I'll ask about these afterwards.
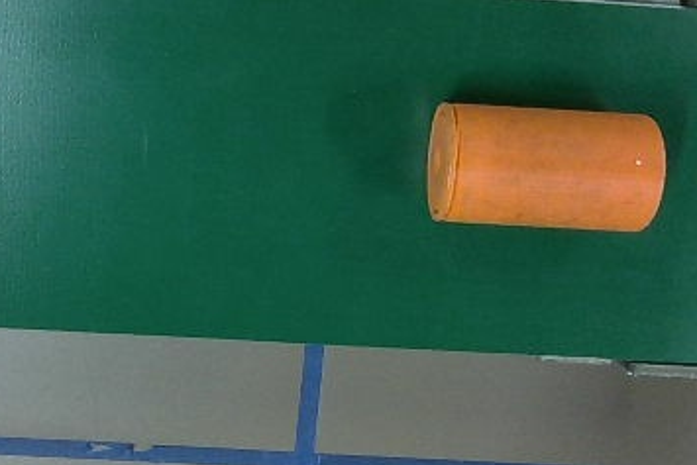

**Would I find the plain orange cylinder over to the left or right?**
right

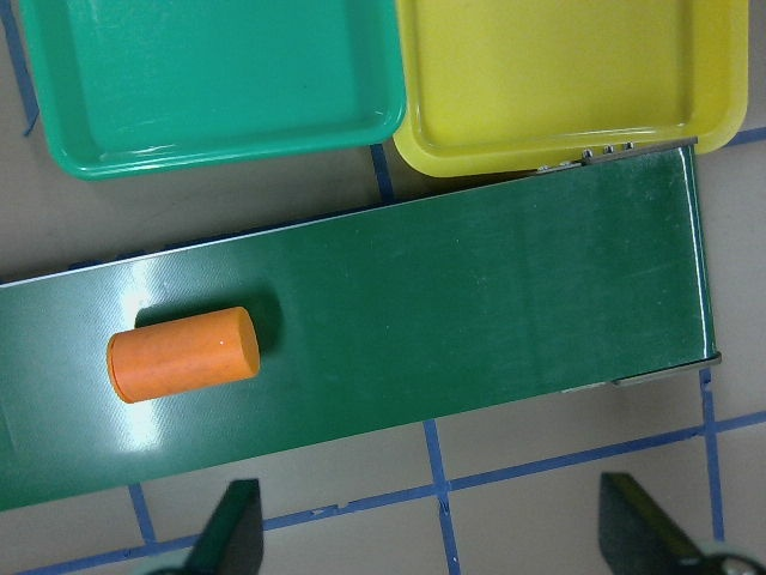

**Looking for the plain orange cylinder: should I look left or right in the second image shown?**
left

